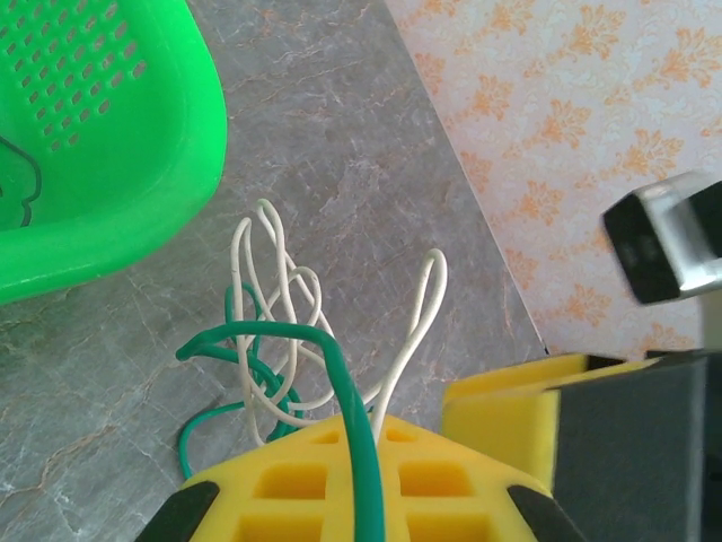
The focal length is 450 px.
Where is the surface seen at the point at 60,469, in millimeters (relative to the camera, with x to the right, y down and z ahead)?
(-113, 76, 169)

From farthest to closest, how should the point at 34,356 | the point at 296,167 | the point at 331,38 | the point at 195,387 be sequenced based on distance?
1. the point at 331,38
2. the point at 296,167
3. the point at 195,387
4. the point at 34,356

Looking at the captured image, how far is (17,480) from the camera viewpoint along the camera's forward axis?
0.522 feet

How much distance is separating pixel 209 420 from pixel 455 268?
27.6 cm

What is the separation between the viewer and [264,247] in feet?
0.886

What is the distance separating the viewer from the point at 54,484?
0.166 m

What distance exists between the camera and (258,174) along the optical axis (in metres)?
0.284

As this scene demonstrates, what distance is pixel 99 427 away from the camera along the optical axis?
18.2 centimetres

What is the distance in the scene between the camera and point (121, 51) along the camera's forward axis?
15.4cm

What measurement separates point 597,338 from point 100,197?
1.859ft

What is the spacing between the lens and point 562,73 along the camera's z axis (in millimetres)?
491

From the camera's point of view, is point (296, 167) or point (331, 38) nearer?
point (296, 167)

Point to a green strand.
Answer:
(349, 395)

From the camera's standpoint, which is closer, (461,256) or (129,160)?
(129,160)

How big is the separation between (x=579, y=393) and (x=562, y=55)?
1.623ft

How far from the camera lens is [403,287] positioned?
356mm

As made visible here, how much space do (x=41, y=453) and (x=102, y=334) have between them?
0.050m

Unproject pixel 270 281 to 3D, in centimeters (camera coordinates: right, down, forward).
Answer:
(-5.1, 0.6, 26.5)

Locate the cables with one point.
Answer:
(271, 329)
